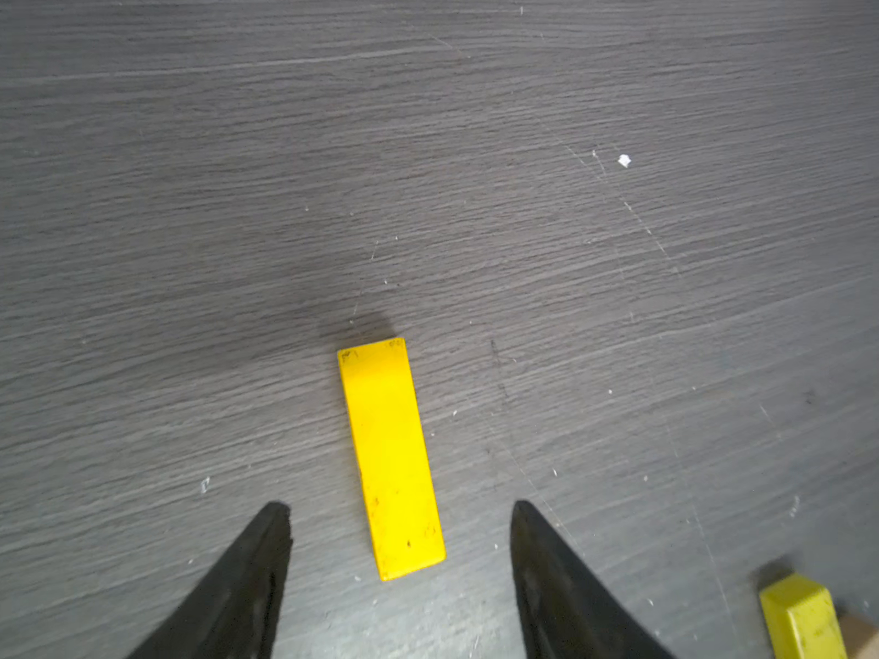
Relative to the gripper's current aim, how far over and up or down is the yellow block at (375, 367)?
Left by 6 mm; up by 5 mm.
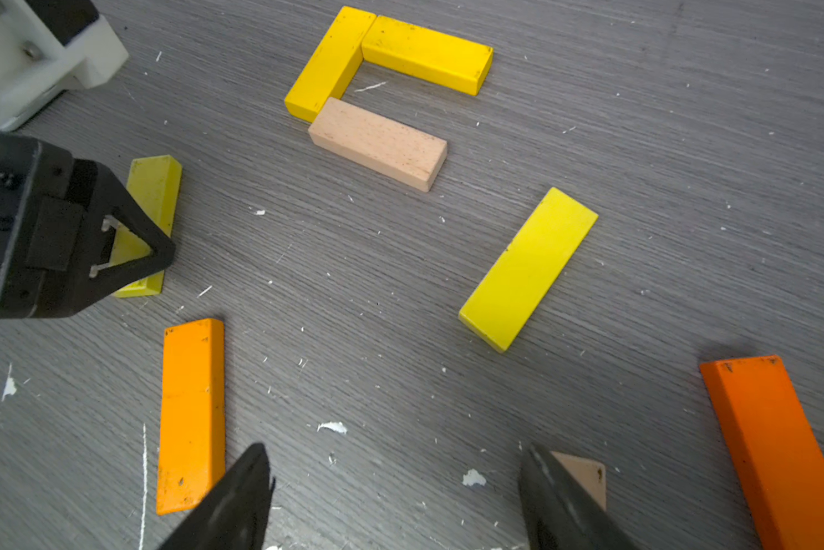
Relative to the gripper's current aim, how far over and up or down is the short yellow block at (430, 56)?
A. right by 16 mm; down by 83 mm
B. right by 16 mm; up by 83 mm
B
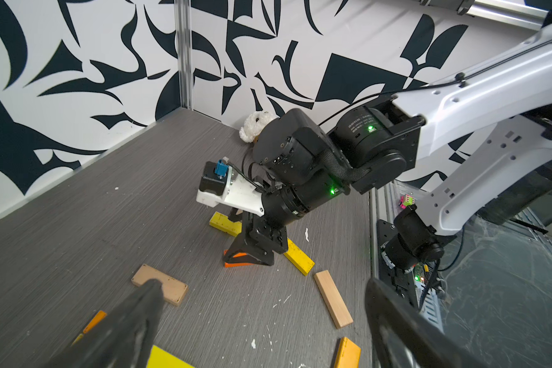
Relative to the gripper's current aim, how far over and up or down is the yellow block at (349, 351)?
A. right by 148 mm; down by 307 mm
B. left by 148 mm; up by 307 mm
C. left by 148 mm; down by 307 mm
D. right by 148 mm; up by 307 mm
A
